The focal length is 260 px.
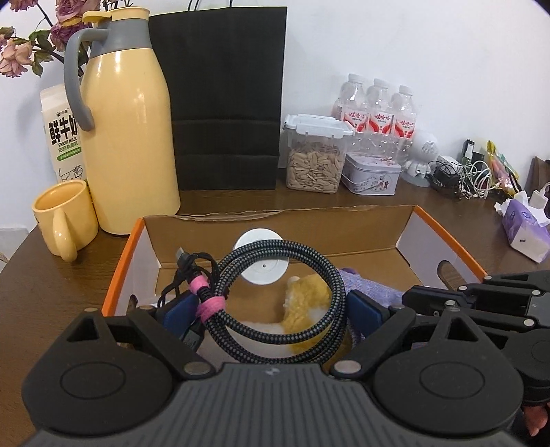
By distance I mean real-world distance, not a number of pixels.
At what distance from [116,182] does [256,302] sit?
0.229 metres

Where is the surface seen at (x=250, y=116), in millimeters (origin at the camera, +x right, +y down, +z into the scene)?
(-38, -185, 392)

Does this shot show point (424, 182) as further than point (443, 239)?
Yes

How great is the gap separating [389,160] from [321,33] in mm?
299

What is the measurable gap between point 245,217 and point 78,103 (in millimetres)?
230

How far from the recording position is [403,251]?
12.36 inches

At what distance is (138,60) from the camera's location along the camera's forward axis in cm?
23.0

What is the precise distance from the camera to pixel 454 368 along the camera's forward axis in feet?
0.158

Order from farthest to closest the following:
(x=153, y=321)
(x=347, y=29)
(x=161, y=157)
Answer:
(x=347, y=29)
(x=161, y=157)
(x=153, y=321)

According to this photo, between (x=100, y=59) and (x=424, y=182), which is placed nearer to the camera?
(x=100, y=59)

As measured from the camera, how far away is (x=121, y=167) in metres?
0.275

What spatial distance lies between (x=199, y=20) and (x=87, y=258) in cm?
39.4

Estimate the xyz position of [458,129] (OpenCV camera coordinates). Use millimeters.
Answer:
(513, -279, 538)

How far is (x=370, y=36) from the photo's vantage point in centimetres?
40.6

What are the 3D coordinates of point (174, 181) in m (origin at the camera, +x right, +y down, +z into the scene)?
(-0.149, -0.073, 0.362)

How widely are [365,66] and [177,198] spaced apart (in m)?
0.468

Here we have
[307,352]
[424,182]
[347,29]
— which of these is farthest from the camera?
[424,182]

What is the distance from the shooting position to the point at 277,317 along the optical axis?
0.771 feet

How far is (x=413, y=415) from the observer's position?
3.8cm

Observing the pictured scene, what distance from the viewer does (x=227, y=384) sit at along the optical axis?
5.3 centimetres

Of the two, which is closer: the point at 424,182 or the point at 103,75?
the point at 103,75

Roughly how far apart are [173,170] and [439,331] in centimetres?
37.0

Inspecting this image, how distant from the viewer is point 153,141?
291 mm
